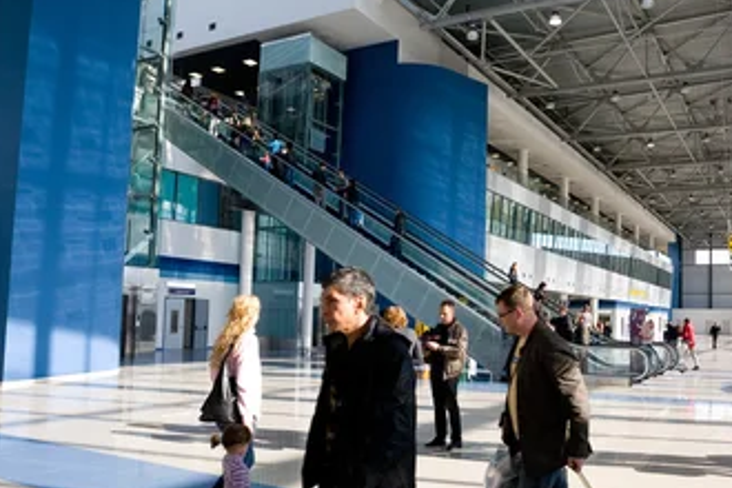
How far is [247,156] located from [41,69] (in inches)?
272

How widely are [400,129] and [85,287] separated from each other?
36.0 feet

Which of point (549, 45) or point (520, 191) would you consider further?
point (520, 191)

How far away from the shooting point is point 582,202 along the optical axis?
133 ft

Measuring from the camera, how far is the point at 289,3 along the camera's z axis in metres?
21.2

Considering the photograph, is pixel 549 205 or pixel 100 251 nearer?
pixel 100 251

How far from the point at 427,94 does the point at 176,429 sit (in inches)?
600

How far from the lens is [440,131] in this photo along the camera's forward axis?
2153 centimetres

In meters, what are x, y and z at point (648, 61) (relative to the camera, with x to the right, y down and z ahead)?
(10.12, -6.57, 22.77)

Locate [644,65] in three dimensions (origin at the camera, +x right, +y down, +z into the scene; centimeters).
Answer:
(957, -616, 2189)

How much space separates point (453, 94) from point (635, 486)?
17.9 metres

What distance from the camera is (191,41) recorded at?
24.8m

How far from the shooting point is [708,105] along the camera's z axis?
2588 cm

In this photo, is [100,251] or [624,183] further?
[624,183]

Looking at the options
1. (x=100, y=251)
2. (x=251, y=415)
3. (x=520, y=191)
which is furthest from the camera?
(x=520, y=191)

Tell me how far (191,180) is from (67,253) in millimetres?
11555

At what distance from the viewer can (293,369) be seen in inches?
650

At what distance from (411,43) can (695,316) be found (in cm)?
4684

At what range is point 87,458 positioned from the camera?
22.3 feet

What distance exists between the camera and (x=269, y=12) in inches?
854

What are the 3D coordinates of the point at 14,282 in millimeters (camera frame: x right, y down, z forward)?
(-5789, 694, 12401)

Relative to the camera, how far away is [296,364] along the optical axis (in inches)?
699

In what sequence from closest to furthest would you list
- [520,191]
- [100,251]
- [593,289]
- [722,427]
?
[722,427], [100,251], [520,191], [593,289]
